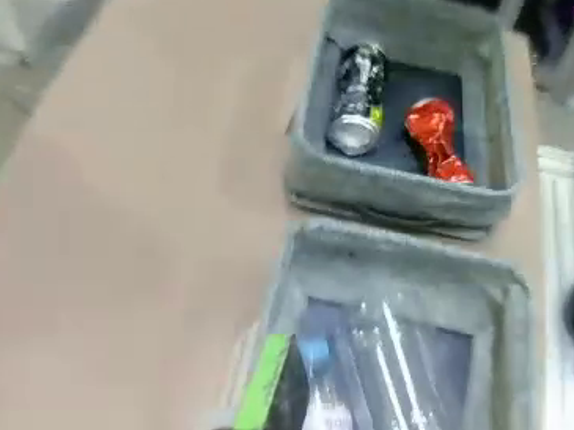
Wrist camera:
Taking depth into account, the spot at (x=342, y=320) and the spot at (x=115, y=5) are 51.5 cm apart.
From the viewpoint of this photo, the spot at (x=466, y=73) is 68.1 cm away.
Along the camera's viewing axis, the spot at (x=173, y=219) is 55.6 cm out.
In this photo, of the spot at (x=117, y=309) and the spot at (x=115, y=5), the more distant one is the spot at (x=115, y=5).
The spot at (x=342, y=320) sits 50.6 cm from the camera.
